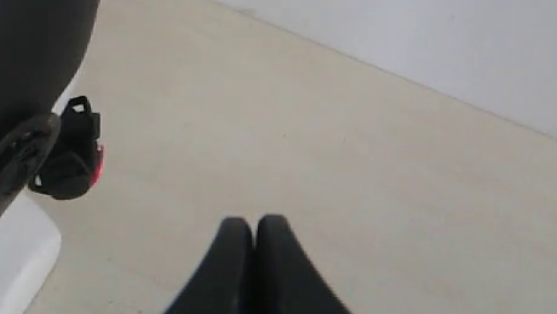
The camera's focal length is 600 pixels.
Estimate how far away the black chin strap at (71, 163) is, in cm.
31.9
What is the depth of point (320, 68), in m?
0.67
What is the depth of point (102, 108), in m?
0.58
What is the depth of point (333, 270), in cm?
50.6
